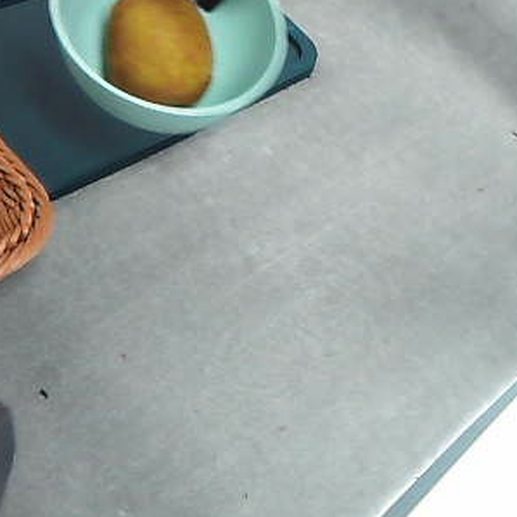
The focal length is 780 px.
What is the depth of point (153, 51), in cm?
47.6
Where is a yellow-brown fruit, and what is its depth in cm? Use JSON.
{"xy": [158, 47], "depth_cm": 47.7}
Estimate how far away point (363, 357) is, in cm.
45.6
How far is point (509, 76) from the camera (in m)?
0.648
